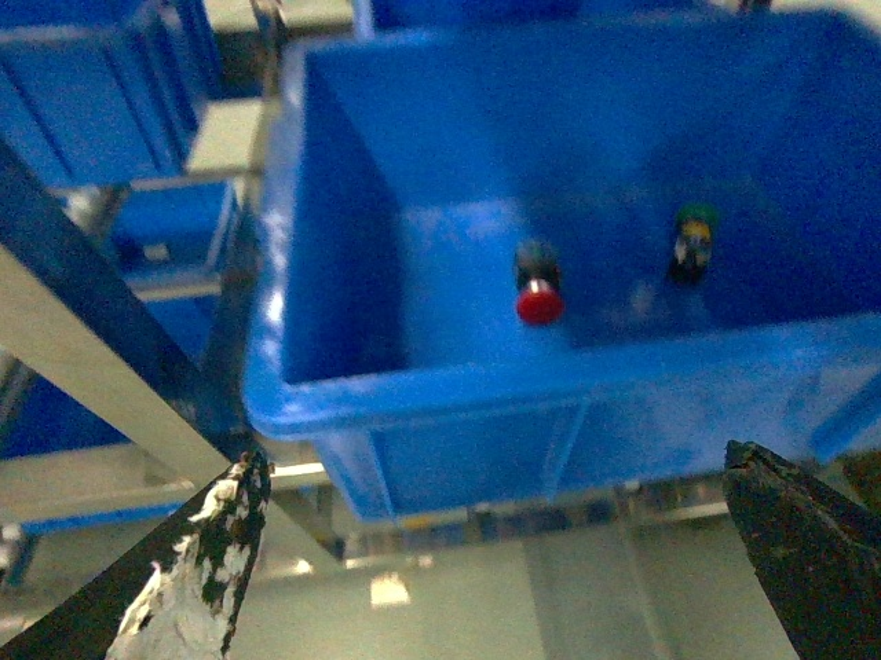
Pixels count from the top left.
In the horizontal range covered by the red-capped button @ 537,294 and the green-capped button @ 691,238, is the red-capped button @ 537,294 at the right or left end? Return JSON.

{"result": "left"}

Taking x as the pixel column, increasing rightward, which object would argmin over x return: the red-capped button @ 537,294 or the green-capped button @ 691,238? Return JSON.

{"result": "the red-capped button"}

